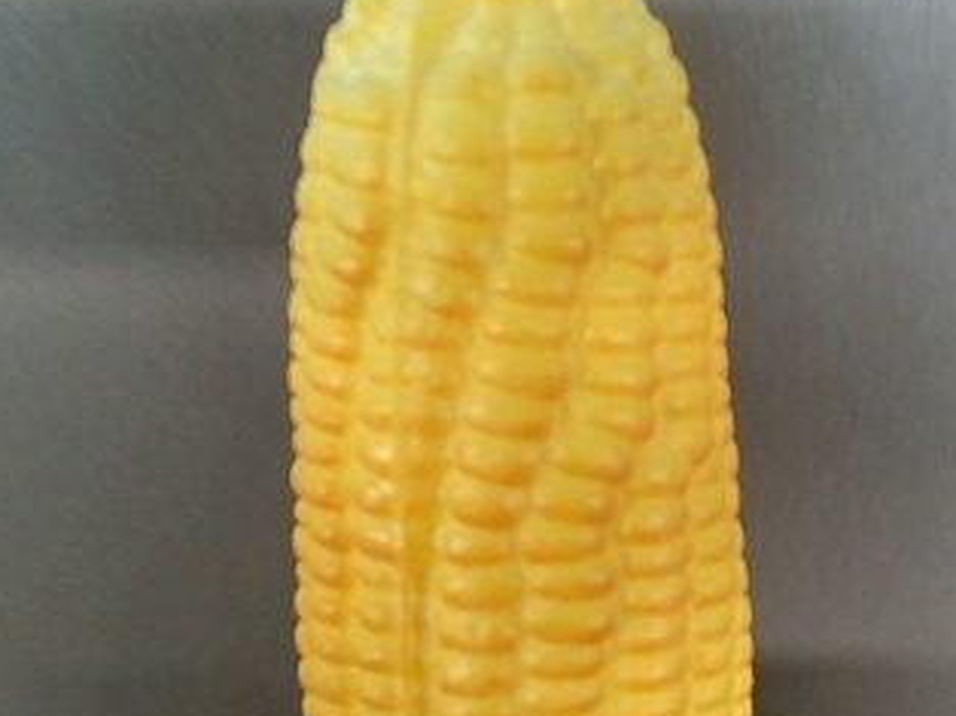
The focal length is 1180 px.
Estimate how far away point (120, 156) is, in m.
0.15
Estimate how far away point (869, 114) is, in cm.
14.3
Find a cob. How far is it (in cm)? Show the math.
Pixel: (528, 632)
Edges: (294, 411), (726, 387)
Apparent size = √((726 - 294)² + (411 - 387)²) = 433 px
Real size ≈ 4.2 cm
Distance = focal length × real size / apparent size = 1180 × 4.2 / 433 = 11.4 cm
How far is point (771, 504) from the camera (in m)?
0.16
